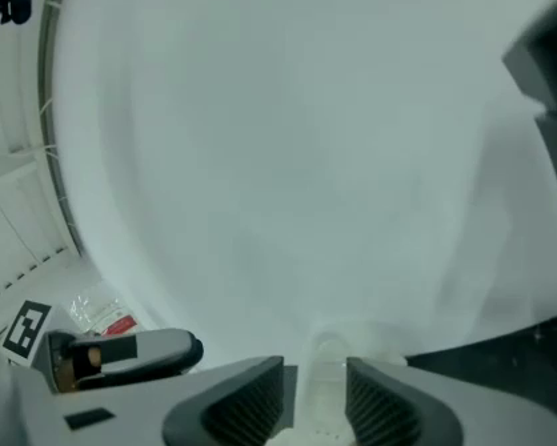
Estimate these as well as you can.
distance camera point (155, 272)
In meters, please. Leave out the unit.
0.475
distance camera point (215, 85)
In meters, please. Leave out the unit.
0.172
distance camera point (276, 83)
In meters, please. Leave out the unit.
0.140
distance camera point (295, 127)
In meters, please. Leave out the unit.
0.145
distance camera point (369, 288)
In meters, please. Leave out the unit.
0.156
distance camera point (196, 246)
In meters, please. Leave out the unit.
0.296
